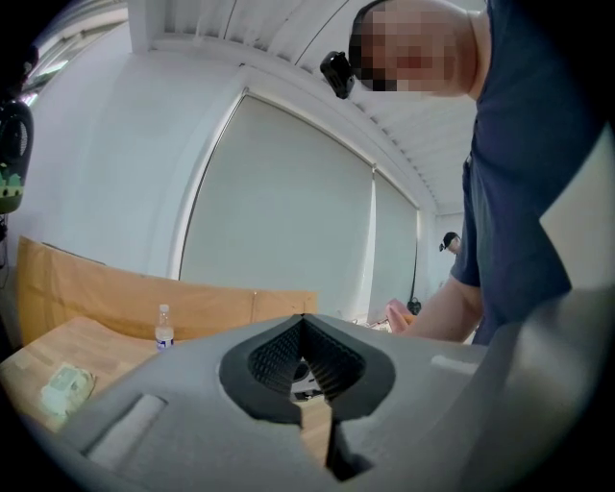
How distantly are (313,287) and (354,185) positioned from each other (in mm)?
1229

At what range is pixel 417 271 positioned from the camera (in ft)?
8.454

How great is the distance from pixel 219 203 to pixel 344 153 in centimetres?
148.5

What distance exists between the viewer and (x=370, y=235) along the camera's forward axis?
5.585 ft

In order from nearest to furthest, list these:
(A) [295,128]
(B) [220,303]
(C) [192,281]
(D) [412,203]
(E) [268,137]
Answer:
(B) [220,303] < (C) [192,281] < (E) [268,137] < (A) [295,128] < (D) [412,203]

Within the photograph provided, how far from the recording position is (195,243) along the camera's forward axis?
2.470 feet

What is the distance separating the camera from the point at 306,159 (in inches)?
48.78

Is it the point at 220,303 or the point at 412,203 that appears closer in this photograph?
the point at 220,303

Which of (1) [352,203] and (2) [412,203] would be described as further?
(2) [412,203]

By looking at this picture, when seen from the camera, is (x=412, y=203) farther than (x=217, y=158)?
Yes

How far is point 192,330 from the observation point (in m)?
0.523

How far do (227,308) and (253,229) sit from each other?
544 millimetres

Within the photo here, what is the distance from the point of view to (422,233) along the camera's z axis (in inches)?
104.86

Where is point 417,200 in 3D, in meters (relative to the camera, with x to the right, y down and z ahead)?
(2.311, -0.935, 2.538)

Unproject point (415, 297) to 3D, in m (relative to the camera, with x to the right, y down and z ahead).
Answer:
(2.234, 1.085, 2.484)

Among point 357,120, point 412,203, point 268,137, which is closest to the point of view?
point 268,137

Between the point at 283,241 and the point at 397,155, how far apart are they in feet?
7.273

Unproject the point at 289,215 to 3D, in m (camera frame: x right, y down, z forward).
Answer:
(-0.138, -0.232, 1.129)

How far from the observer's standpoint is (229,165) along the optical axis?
34.51 inches

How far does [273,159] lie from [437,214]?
170.30 inches

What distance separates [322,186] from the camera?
4.344 feet

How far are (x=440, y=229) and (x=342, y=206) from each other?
3.504 meters

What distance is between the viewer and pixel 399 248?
215.1 centimetres
